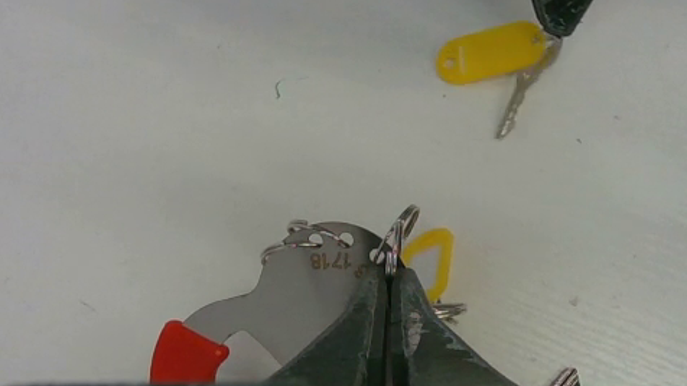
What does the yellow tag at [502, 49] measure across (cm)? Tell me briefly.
My estimate is 2.2 cm.
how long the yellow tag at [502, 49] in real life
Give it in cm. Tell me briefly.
close to 5.0 cm
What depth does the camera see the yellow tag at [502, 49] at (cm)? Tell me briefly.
Roughly 25.0 cm from the viewpoint.
